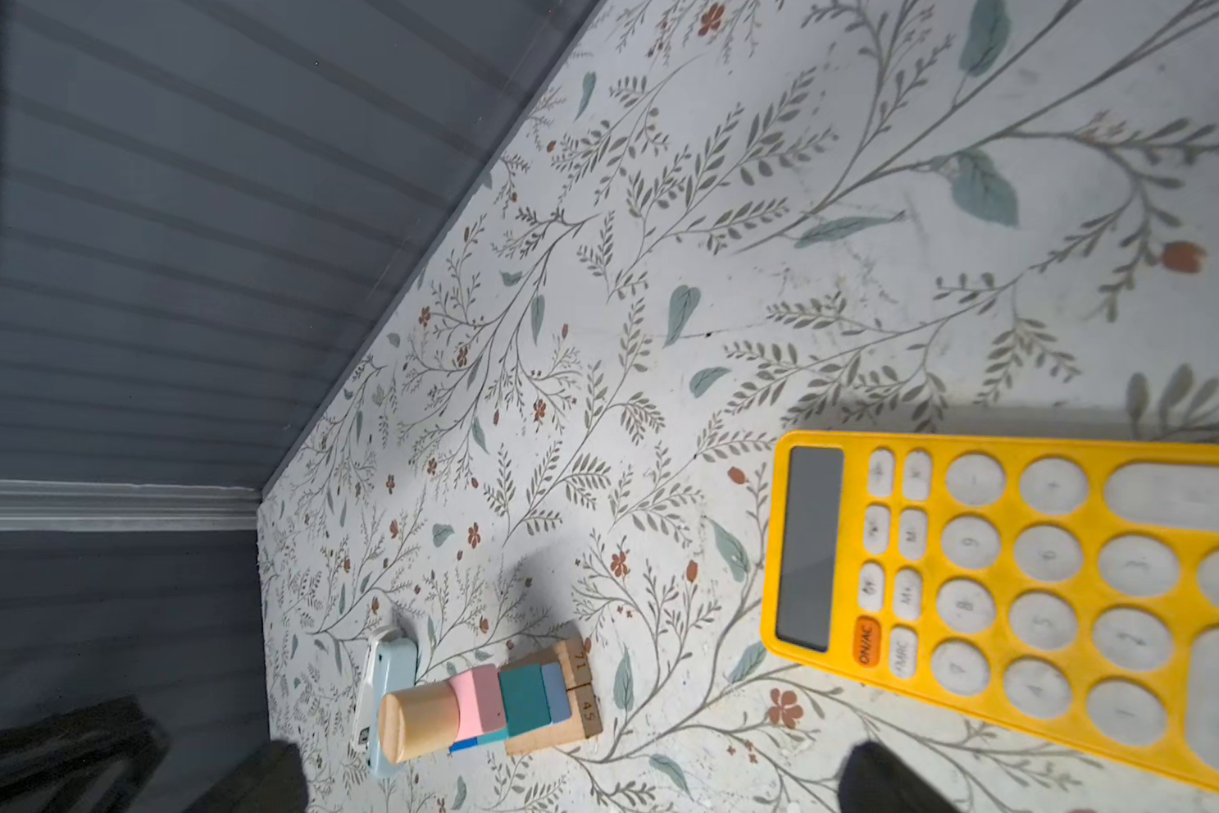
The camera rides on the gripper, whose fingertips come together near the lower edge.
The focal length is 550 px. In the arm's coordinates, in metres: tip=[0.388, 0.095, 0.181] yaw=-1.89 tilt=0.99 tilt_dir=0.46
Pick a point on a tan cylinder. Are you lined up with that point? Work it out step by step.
Tan cylinder: pixel (418, 712)
Where the gripper would land if it went straight down: (872, 659)
Offset right in the image ≈ -0.183 m
Offset up in the image ≈ -0.035 m
Image right, in the arm's axes = (cos(yaw), sin(yaw)) = (cos(-1.89), sin(-1.89)) = (-0.314, -0.949)
Image up, in the arm's axes = (-sin(yaw), cos(yaw)) = (0.949, -0.314)
Move = offset right * image right + offset up * image up = -0.183 * (-0.314, -0.949) + (-0.035) * (0.949, -0.314) = (0.024, 0.185) m
New position = tip + move = (0.388, 0.095) + (0.024, 0.185) = (0.412, 0.280) m
Length of the move = sqrt(0.024^2 + 0.185^2) = 0.187 m
Lined up (within 0.02 m)? 0.187 >= 0.02, so no
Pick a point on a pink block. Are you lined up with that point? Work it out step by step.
Pink block: pixel (479, 691)
Where the gripper would land if it went straight down: (872, 659)
Offset right in the image ≈ -0.165 m
Offset up in the image ≈ -0.027 m
Image right, in the arm's axes = (cos(yaw), sin(yaw)) = (cos(-1.89), sin(-1.89)) = (-0.314, -0.949)
Image up, in the arm's axes = (-sin(yaw), cos(yaw)) = (0.949, -0.314)
Move = offset right * image right + offset up * image up = -0.165 * (-0.314, -0.949) + (-0.027) * (0.949, -0.314) = (0.026, 0.165) m
New position = tip + move = (0.388, 0.095) + (0.026, 0.165) = (0.414, 0.260) m
Length of the move = sqrt(0.026^2 + 0.165^2) = 0.167 m
Lined up (within 0.02 m)? 0.167 >= 0.02, so no
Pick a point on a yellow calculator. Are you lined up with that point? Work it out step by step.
Yellow calculator: pixel (1080, 593)
Where the gripper would land if it went straight down: (872, 659)
Offset right in the image ≈ 0.059 m
Offset up in the image ≈ 0.024 m
Image right, in the arm's axes = (cos(yaw), sin(yaw)) = (cos(-1.89), sin(-1.89)) = (-0.314, -0.949)
Image up, in the arm's axes = (-sin(yaw), cos(yaw)) = (0.949, -0.314)
Move = offset right * image right + offset up * image up = 0.059 * (-0.314, -0.949) + 0.024 * (0.949, -0.314) = (0.004, -0.064) m
New position = tip + move = (0.388, 0.095) + (0.004, -0.064) = (0.392, 0.031) m
Length of the move = sqrt(0.004^2 + (-0.064)^2) = 0.064 m
Lined up (within 0.02 m)? 0.064 >= 0.02, so no
